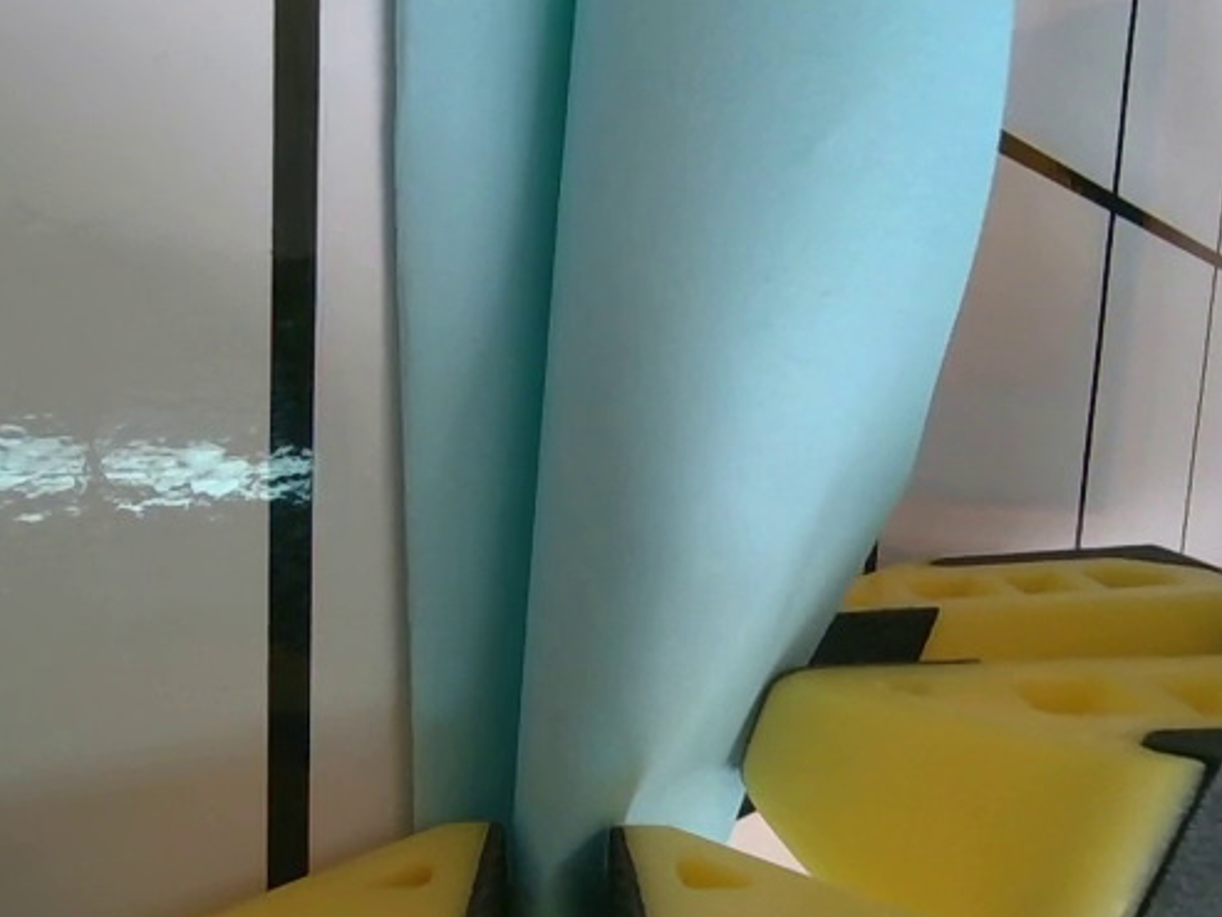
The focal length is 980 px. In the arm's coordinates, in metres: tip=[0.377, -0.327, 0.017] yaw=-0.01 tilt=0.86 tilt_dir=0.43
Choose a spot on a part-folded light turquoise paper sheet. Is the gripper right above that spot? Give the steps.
Part-folded light turquoise paper sheet: pixel (786, 85)
Spot straight below the gripper: (558, 868)
Offset right in the picture ≈ 0.010 m
Offset up in the picture ≈ 0.070 m
Picture right, in the arm's axes = (cos(yaw), sin(yaw)) = (cos(-0.01), sin(-0.01)) = (1.000, -0.010)
Picture up, in the arm's axes = (-sin(yaw), cos(yaw)) = (0.010, 1.000)
Move = offset right × picture right + offset up × picture up = 0.010 × (1.000, -0.010) + 0.070 × (0.010, 1.000) = (0.011, 0.070) m
New position = tip + move = (0.377, -0.327) + (0.011, 0.070) = (0.388, -0.257) m
Distance to move = √(0.011² + 0.070²) = 0.071 m
Lined up (within 0.02 m)? 0.071 ≥ 0.02, so no
